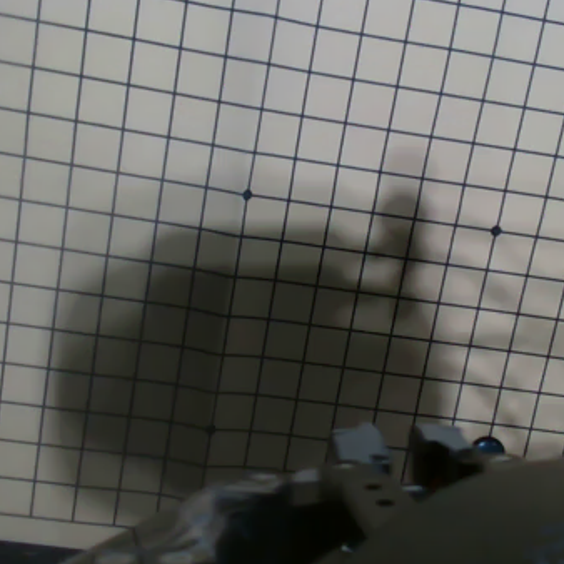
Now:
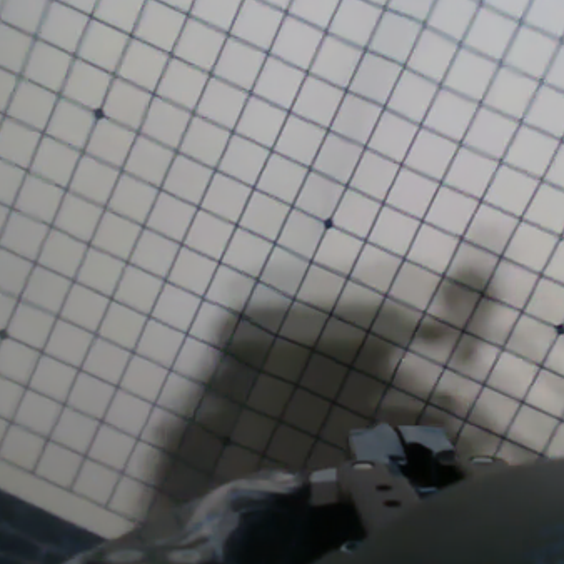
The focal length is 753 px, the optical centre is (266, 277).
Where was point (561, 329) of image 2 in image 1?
[496, 230]
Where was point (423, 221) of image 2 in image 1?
[338, 165]
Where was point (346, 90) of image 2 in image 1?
[225, 57]
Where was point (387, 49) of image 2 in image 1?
[254, 3]
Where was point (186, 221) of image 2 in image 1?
[104, 231]
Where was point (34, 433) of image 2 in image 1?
[18, 479]
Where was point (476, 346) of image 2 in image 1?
[422, 269]
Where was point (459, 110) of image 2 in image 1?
[343, 47]
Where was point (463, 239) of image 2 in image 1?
[381, 172]
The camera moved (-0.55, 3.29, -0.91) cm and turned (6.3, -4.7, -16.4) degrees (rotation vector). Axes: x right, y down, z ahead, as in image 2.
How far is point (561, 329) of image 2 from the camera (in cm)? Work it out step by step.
Match in image 1: (496, 230)
Lens distortion: small
Without the rotation = (496, 230) rotated by (-6.3, 4.7, 16.4) degrees = (558, 390)
Disparity in y = 390 - 329 = 61 px
Pixels from centre = 390 - 277 = 113 px
Depth = (focal length * move down - pixels from centre * move ahead) / disparity = (753 * 3.29 - 113 * (-0.91)) / 61 = (2477.37 - (-102.83)) / 61 = 2580.2 / 61 = 42.3 cm
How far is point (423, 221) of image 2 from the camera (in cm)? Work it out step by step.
Match in image 1: (338, 165)
Lens distortion: small
Without the rotation = (338, 165) rotated by (-6.3, 4.7, 16.4) degrees = (416, 280)
Disparity in y = 280 - 221 = 59 px
Pixels from centre = 280 - 277 = 3 px
Depth = (focal length * move down - pixels from centre * move ahead) / disparity = (753 * 3.29 - 3 * (-0.91)) / 59 = (2477.37 - (-2.73)) / 59 = 2480.1 / 59 = 42.0 cm
